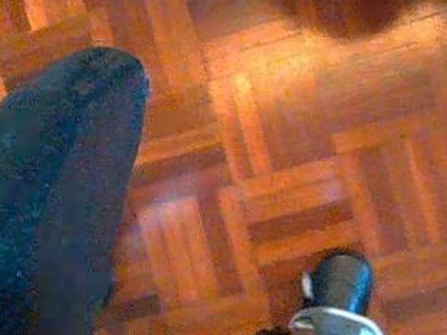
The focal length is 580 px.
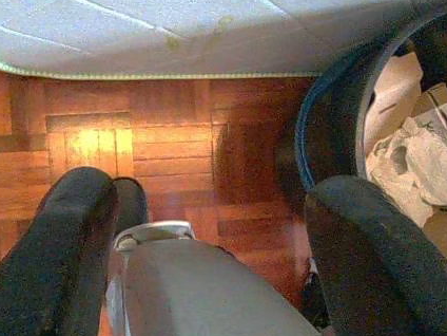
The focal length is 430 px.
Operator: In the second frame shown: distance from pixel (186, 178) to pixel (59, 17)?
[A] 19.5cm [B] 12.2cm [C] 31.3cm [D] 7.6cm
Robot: C
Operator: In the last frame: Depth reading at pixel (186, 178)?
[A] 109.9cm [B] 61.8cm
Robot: B
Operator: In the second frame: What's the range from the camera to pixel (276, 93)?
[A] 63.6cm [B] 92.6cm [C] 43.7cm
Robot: A
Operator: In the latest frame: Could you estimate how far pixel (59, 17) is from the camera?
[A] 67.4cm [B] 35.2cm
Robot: B
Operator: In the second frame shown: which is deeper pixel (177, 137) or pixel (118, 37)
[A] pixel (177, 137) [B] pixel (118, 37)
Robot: A
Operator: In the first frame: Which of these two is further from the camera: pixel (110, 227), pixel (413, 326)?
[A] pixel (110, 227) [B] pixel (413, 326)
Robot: B
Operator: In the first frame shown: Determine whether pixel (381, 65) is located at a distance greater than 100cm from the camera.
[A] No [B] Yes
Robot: A
